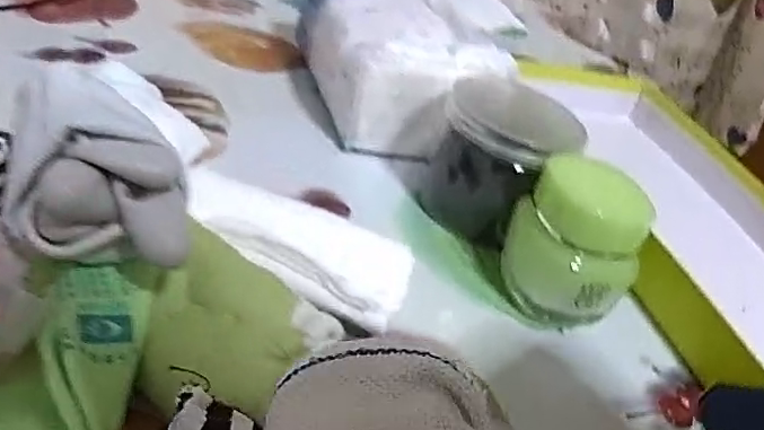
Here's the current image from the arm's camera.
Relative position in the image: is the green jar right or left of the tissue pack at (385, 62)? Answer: Right.
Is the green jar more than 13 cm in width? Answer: No.
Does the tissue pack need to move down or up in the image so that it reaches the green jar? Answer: Down.
